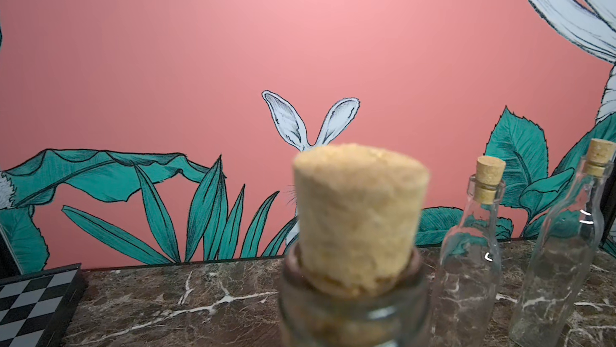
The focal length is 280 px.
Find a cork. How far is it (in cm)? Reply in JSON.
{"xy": [490, 166], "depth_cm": 23.5}
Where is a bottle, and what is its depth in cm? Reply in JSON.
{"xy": [566, 245], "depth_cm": 32.3}
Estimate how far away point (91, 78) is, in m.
0.421
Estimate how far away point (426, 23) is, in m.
0.474
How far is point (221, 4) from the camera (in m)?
0.416
